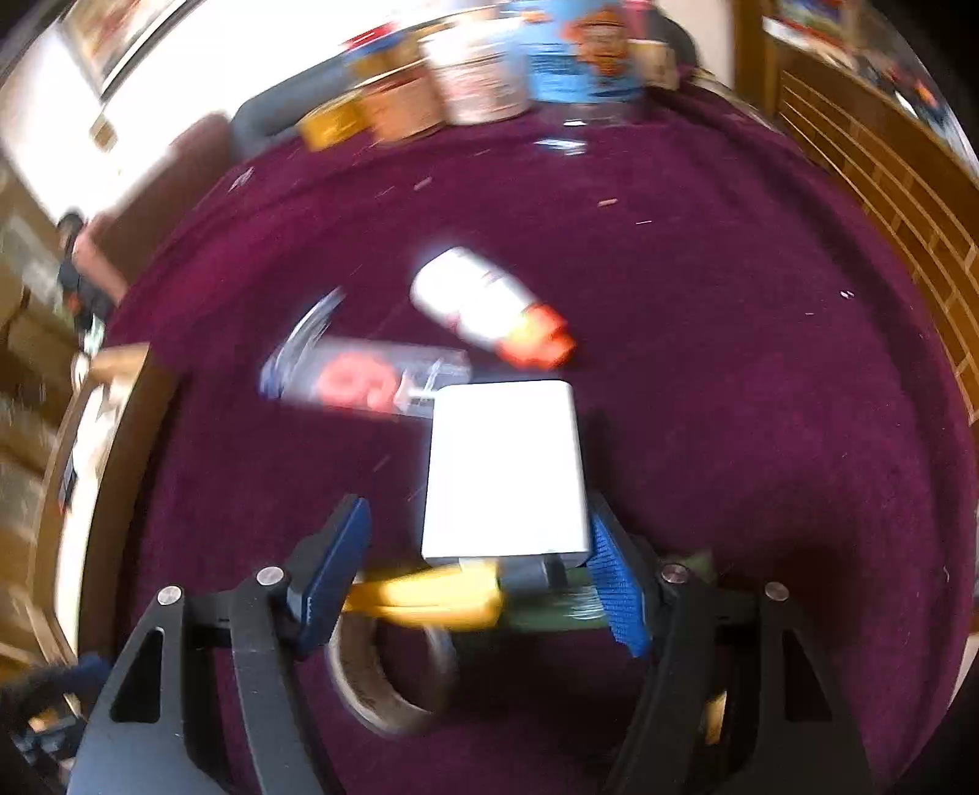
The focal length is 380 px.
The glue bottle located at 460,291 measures 0.03 m across.
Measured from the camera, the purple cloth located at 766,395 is 0.12 m away.
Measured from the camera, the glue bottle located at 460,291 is 0.15 m away.
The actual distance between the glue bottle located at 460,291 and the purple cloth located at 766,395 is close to 0.13 m.
